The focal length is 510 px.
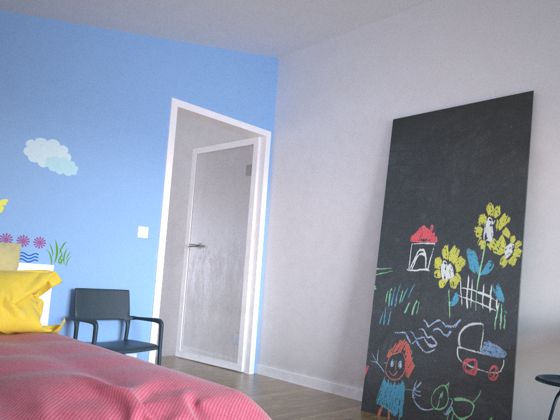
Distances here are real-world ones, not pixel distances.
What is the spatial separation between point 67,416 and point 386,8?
3.40 metres

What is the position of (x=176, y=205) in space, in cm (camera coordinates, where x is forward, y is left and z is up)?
(566, 114, 4)

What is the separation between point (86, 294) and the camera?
10.9 ft

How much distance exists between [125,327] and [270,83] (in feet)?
8.07

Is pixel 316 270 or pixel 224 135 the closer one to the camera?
pixel 316 270

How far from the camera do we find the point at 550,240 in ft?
9.39

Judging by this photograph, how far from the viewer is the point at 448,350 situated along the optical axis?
118 inches

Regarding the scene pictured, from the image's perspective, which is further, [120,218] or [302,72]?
[302,72]

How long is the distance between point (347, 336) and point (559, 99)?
206cm

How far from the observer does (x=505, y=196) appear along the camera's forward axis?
9.82 feet

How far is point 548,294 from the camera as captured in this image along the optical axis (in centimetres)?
283

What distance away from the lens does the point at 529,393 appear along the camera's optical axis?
281 centimetres

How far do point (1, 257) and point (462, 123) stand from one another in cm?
284

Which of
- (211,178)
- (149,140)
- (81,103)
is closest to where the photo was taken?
(81,103)

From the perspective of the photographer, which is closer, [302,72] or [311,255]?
[311,255]

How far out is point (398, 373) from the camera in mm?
3184

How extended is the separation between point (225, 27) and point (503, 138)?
2.08 metres

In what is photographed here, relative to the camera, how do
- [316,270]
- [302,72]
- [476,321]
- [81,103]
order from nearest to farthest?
1. [476,321]
2. [81,103]
3. [316,270]
4. [302,72]

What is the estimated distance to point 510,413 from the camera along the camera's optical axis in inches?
105

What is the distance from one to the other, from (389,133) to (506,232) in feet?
3.88

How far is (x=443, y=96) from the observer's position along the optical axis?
3.49m

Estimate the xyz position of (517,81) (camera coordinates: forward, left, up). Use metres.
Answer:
(3.15, -1.43, 0.78)

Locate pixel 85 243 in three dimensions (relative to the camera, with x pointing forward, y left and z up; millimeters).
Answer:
(3408, 1288, -220)
